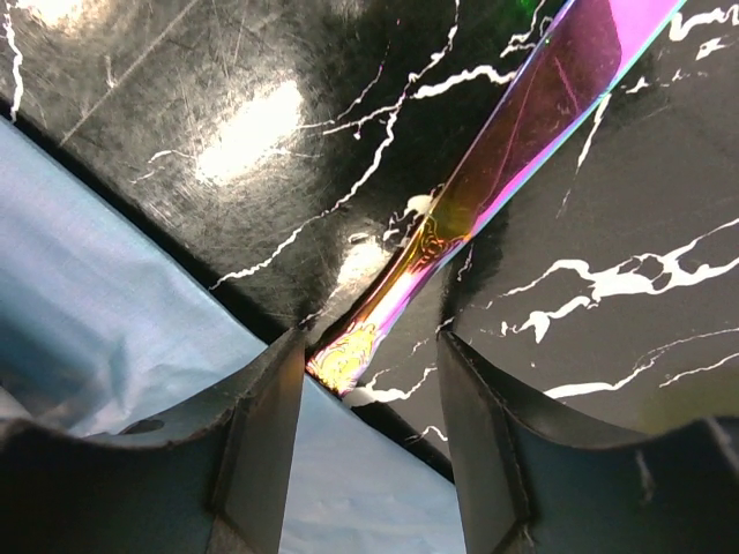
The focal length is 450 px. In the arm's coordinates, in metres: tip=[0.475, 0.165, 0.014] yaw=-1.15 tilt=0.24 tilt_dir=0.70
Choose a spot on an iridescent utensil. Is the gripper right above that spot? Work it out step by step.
Iridescent utensil: at (596, 39)
Going straight down, the gripper lands at: (369, 335)
Gap right in the image: about 0.048 m
Gap up in the image: about 0.089 m
Image right, in the arm's axes = (cos(yaw), sin(yaw)) = (cos(-1.15), sin(-1.15)) = (0.408, -0.913)
Image up, in the arm's axes = (-sin(yaw), cos(yaw)) = (0.913, 0.408)
Move = gap right * image right + gap up * image up = 0.048 * (0.408, -0.913) + 0.089 * (0.913, 0.408) = (0.101, -0.008) m
Target = tip + move = (0.475, 0.165) + (0.101, -0.008) = (0.576, 0.157) m
Length of the move = sqrt(0.101^2 + (-0.008)^2) = 0.101 m
Lined up (within 0.02 m)? 0.101 >= 0.02, so no
